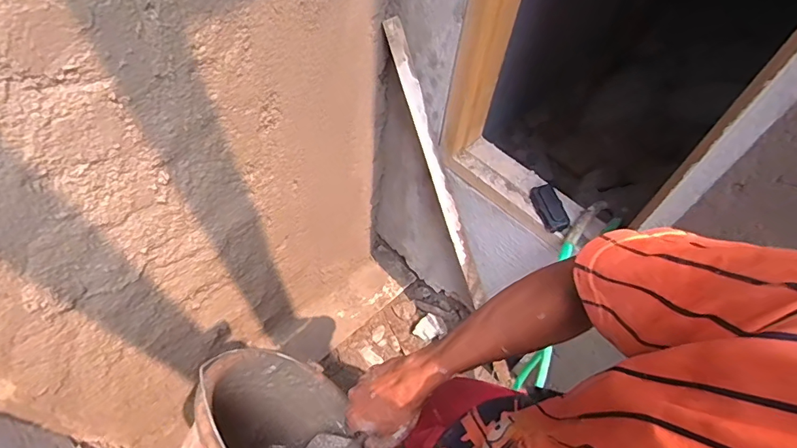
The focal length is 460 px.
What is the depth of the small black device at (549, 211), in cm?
99.4
